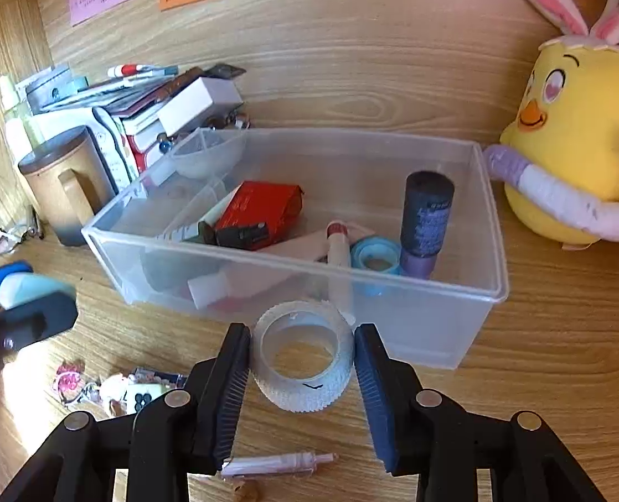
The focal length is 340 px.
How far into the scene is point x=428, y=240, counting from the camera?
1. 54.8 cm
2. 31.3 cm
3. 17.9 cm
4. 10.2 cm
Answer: 3. 17.9 cm
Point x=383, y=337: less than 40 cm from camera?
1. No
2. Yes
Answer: 2. Yes
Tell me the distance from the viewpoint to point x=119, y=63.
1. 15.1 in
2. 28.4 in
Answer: 1. 15.1 in
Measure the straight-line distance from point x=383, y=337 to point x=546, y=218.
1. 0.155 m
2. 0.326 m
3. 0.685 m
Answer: 1. 0.155 m
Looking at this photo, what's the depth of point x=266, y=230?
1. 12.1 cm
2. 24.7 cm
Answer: 2. 24.7 cm
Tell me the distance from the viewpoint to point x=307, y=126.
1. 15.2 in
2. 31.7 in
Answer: 1. 15.2 in
